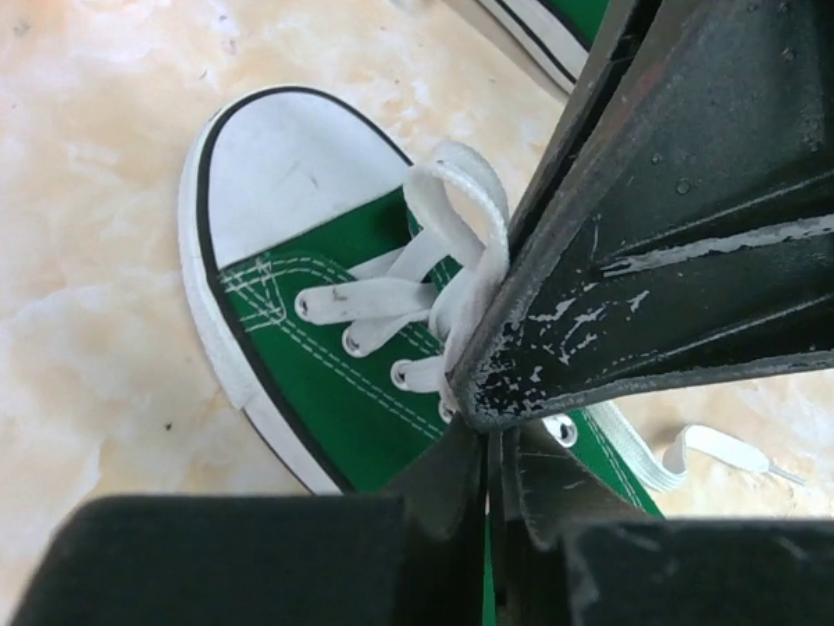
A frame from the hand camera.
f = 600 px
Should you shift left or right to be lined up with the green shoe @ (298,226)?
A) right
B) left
B
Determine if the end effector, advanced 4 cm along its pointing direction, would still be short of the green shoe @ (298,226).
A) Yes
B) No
A
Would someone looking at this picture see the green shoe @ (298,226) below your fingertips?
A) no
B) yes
A
